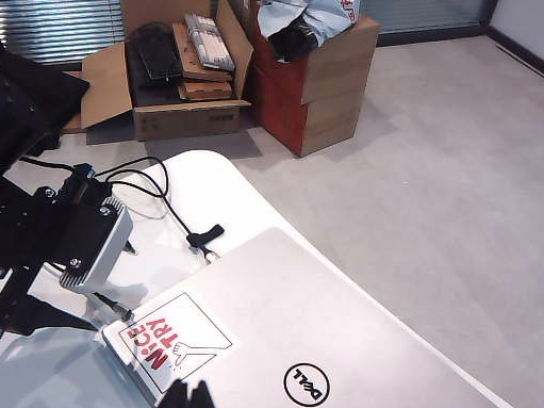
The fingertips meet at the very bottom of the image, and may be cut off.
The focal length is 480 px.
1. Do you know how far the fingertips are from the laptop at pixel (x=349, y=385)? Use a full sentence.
Measured at the fingertips, my distance to the laptop at pixel (x=349, y=385) is 368 mm.
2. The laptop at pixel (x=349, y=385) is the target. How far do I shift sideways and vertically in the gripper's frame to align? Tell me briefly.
It's 103 mm to the right and 272 mm down.
